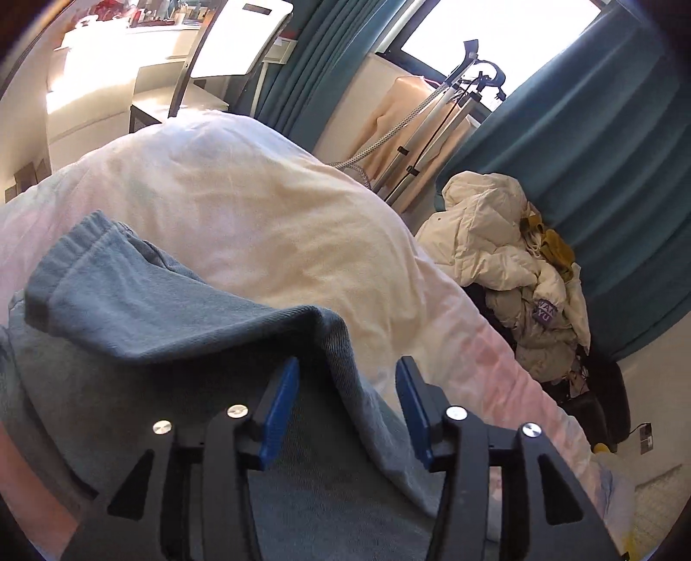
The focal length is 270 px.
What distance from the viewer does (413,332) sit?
28.5 cm

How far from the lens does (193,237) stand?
0.659 ft

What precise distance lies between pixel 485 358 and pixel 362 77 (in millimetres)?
1384

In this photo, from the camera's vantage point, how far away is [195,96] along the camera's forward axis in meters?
0.770

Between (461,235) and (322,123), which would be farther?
(322,123)

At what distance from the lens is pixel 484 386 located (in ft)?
0.990

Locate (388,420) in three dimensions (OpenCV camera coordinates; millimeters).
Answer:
(35, 100, 193)

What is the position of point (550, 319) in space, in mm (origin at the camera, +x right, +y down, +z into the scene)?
(701, 82, 702)

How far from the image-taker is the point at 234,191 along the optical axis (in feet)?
0.784

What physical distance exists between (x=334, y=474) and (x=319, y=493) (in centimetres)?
1.8

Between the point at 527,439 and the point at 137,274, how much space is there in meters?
0.202

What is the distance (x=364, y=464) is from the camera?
0.165 metres

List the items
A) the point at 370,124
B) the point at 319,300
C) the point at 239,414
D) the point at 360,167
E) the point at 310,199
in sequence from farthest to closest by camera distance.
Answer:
the point at 360,167, the point at 370,124, the point at 310,199, the point at 319,300, the point at 239,414

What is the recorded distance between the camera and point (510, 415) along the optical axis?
1.004 feet

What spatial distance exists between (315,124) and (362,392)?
1.449 meters

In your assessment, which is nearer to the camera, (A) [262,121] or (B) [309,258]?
(B) [309,258]

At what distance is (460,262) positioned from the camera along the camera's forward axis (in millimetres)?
754

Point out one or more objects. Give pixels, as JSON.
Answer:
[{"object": "garment steamer stand", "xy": [436, 129]}]
